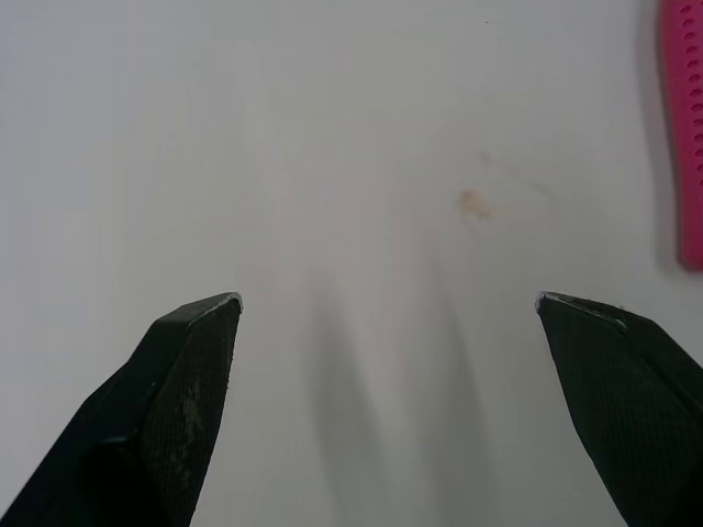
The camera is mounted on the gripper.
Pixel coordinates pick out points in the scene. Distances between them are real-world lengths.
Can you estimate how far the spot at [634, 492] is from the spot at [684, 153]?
10.9 cm
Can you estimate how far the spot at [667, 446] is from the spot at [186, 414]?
7.1 cm
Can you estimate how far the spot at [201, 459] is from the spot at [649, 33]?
17.1 cm
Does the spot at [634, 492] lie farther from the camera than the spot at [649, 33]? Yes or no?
no
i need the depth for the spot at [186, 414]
6.8 cm
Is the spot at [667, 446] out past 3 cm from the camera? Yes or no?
yes
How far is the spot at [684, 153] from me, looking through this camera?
12.9 cm
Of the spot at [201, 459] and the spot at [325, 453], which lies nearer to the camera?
the spot at [201, 459]
